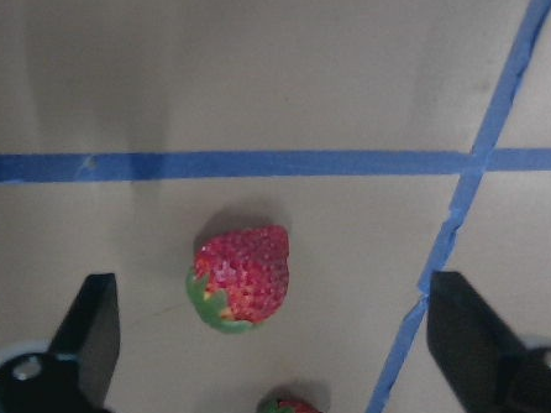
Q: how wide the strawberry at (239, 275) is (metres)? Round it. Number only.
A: 0.03
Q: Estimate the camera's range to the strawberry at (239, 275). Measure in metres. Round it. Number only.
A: 0.18
